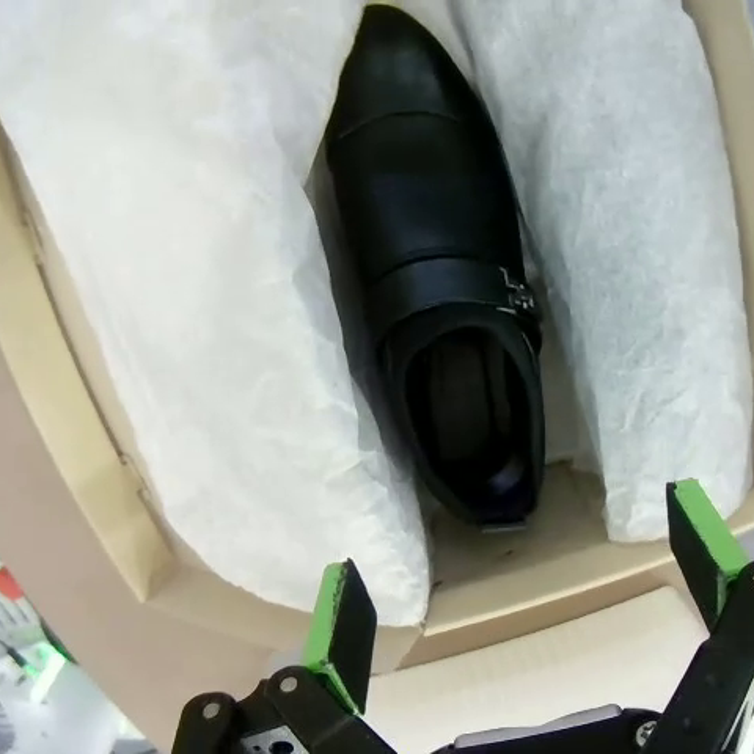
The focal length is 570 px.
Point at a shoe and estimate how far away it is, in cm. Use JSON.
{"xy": [421, 181], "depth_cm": 22.6}
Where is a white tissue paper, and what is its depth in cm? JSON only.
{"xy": [596, 87], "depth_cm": 20.1}
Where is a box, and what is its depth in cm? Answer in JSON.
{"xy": [512, 585], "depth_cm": 27.0}
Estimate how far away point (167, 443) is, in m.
0.288
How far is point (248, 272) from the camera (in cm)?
20.7
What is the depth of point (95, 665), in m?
0.451
